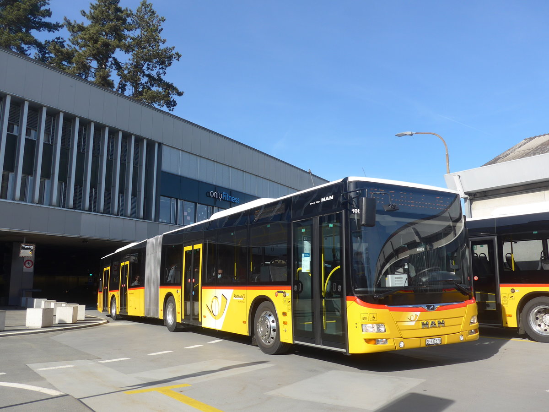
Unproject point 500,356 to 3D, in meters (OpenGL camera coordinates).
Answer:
(4.29, -2.86, -9.16)

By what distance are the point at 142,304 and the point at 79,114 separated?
50.1ft

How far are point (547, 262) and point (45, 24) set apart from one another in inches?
2162

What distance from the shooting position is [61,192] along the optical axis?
2803 cm

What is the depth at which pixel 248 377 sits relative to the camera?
7488 mm

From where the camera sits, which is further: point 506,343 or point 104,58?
point 104,58

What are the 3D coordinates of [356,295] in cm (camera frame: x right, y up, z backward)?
(130, -142, -761)

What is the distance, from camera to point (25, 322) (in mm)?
17438

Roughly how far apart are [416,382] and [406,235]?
7.77 feet

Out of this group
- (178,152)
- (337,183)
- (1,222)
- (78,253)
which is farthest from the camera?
(78,253)

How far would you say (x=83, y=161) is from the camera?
29406mm

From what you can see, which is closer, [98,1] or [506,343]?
[506,343]

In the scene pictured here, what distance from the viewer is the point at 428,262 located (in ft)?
27.1

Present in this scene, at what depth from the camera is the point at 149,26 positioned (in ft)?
167

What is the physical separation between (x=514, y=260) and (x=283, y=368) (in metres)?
6.76

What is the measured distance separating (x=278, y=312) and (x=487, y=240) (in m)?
6.11

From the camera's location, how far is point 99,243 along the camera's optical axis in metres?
32.4

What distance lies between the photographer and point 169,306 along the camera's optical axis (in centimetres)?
1544

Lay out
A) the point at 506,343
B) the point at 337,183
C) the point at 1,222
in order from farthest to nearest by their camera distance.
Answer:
the point at 1,222, the point at 506,343, the point at 337,183

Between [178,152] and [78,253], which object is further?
[78,253]

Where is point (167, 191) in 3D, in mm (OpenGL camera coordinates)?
(-7662, 1034, -34562)

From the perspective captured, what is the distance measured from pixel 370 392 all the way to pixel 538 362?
3.88 m

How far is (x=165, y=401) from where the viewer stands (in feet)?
20.2
